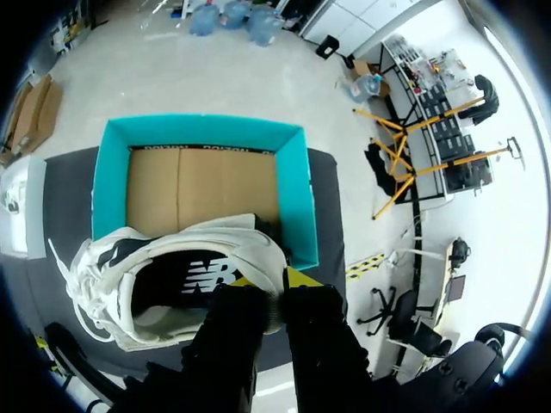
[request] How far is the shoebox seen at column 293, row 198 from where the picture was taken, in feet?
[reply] 1.3
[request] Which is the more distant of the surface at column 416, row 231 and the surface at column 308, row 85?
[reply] surface at column 416, row 231
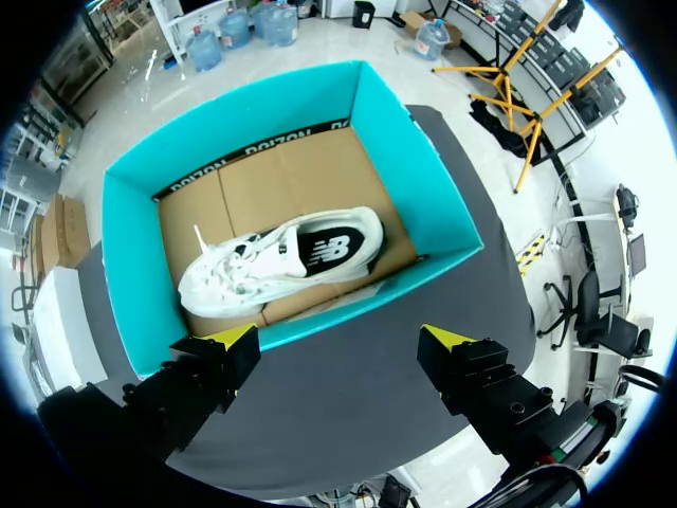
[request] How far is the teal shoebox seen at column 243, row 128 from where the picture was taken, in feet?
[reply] 0.9
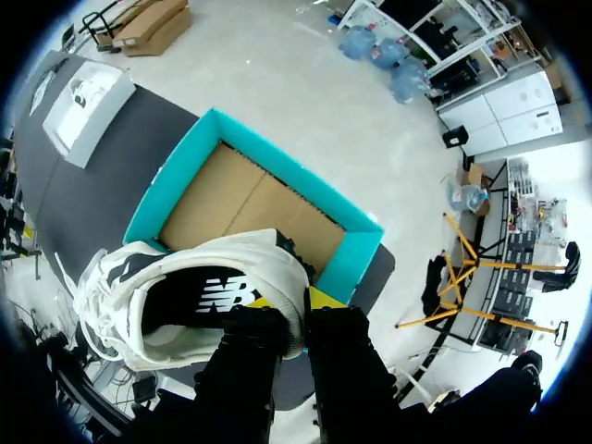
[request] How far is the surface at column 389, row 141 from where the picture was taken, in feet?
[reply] 5.1
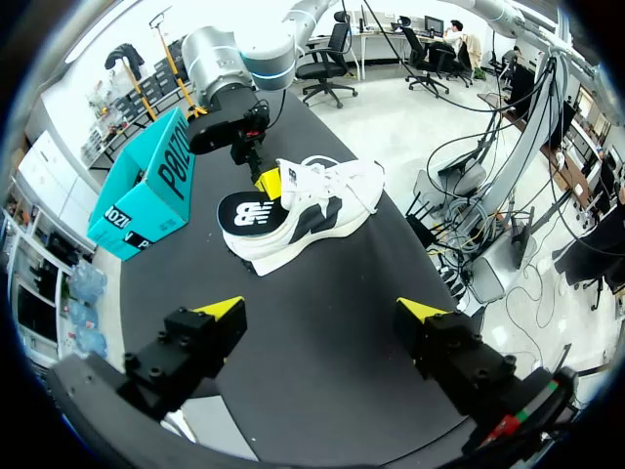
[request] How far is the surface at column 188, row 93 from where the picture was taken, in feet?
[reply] 6.9
